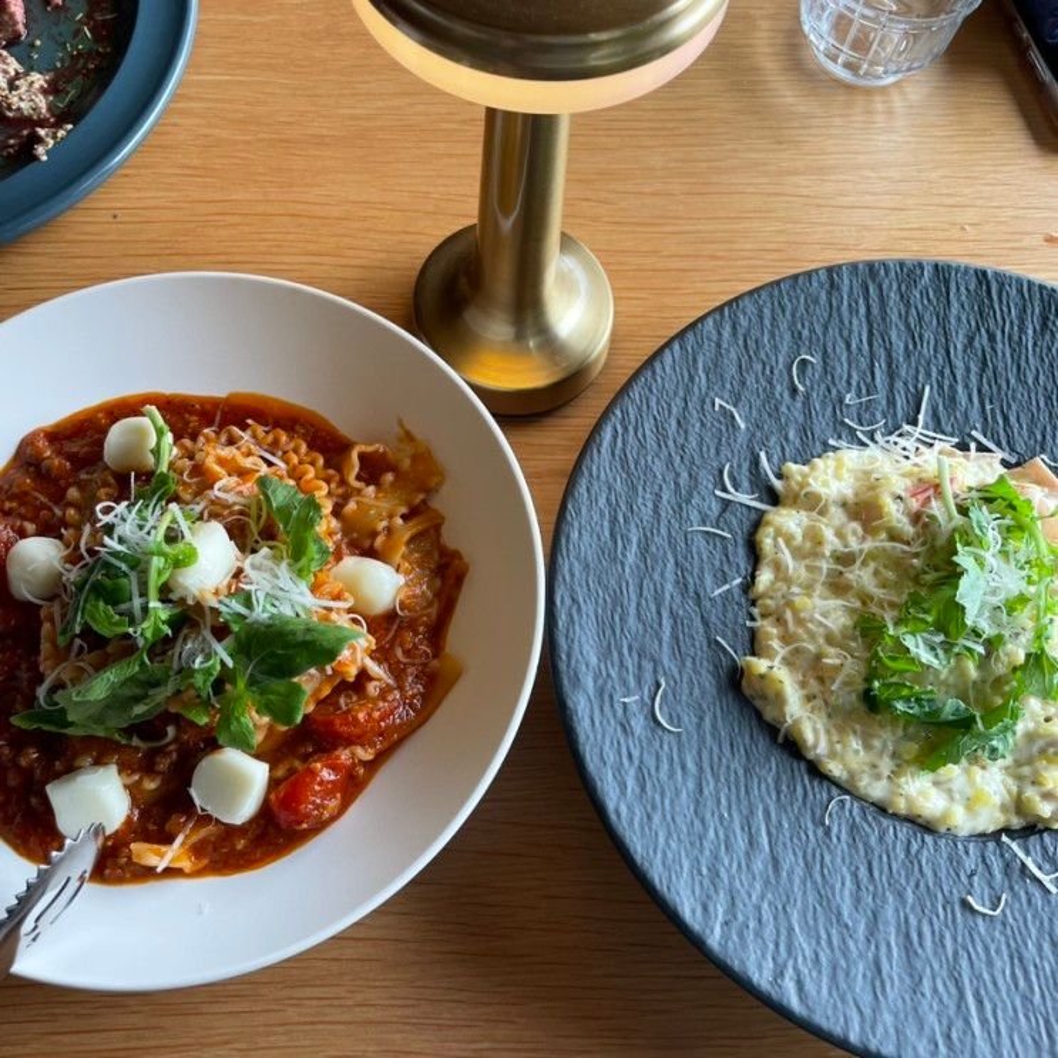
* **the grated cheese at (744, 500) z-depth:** 60.6cm
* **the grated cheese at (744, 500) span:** 2.2cm
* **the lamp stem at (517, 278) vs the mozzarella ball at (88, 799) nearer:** the mozzarella ball
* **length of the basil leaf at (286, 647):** 4.0cm
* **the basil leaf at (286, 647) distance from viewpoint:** 54.3cm
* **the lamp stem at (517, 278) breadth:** 6.9cm
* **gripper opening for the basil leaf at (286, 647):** 1.9cm
